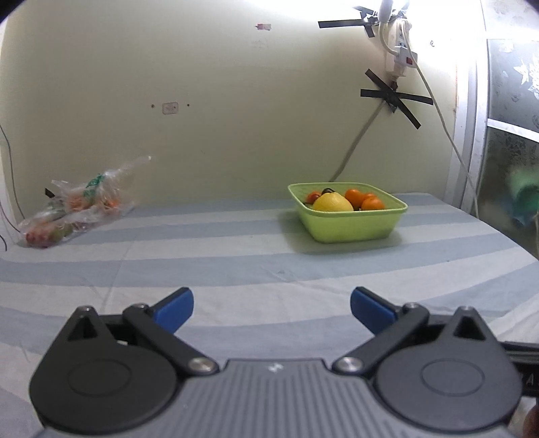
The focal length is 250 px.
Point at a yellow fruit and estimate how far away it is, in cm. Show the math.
Pixel: (334, 201)
Opposite edges: (314, 202), (348, 201)
Size in the image = √((348 − 314)² + (202 − 201)²) = 34 px
True size ≈ 5.4 cm
Depth = focal length × true size ÷ size in the image = 250 × 5.4 ÷ 34 = 39.7 cm
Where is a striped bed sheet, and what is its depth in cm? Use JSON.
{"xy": [272, 291], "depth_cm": 27.8}
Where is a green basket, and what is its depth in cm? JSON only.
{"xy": [328, 227], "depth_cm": 35.0}
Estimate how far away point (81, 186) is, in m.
0.426
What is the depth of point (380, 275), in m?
0.296
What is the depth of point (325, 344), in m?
0.210
